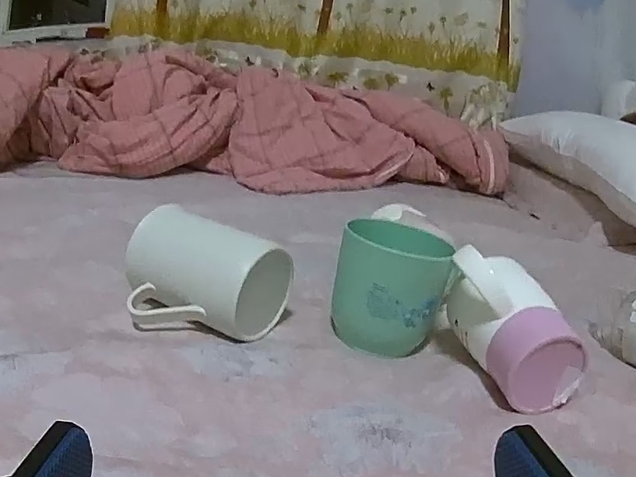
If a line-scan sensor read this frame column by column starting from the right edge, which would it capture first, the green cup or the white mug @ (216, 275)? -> the green cup
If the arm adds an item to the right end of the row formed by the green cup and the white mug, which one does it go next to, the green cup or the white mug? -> the green cup
